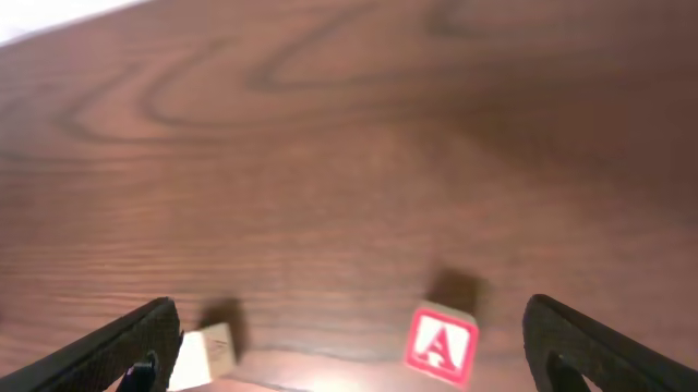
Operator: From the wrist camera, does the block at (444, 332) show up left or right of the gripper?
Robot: right
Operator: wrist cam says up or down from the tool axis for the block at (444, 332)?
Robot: down
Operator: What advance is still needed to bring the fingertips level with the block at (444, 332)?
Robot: 5.9 centimetres
